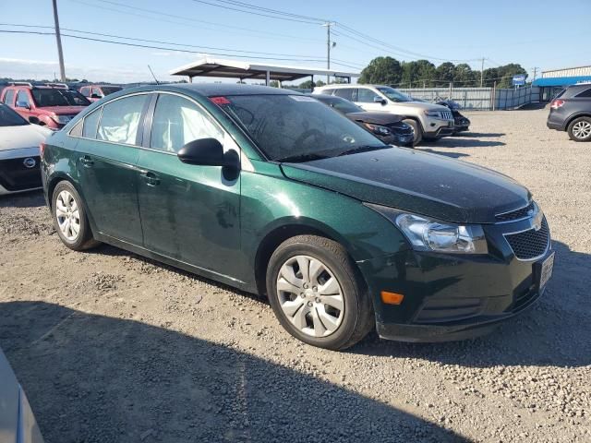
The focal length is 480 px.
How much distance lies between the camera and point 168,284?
4.20 meters

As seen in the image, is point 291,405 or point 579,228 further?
point 579,228

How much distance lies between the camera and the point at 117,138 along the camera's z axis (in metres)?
4.32

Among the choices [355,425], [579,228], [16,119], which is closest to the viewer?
[355,425]

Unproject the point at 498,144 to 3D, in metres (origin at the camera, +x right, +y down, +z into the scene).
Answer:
(5.98, -2.27, 14.16)

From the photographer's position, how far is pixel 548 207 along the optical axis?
6.53 m

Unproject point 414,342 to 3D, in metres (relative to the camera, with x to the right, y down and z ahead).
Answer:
(0.78, 0.79, 3.14)

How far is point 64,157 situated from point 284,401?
351 cm

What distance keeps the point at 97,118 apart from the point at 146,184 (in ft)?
4.15

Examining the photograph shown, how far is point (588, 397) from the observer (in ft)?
8.74

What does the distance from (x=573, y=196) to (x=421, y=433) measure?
240 inches

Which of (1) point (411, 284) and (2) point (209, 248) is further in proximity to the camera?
(2) point (209, 248)

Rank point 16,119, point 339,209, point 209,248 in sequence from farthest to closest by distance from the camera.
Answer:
point 16,119, point 209,248, point 339,209

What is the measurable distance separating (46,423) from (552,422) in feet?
8.61

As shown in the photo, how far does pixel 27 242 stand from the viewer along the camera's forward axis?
17.9ft

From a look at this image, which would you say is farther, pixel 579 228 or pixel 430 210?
pixel 579 228

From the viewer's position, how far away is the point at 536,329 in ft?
11.1

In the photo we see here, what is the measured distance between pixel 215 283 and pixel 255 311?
25.5 inches

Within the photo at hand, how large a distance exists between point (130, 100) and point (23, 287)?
6.25 feet

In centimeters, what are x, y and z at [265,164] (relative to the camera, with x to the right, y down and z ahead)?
(-21, -39, 329)

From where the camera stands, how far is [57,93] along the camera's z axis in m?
13.5

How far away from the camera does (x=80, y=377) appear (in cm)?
289

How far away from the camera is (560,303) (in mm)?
3754
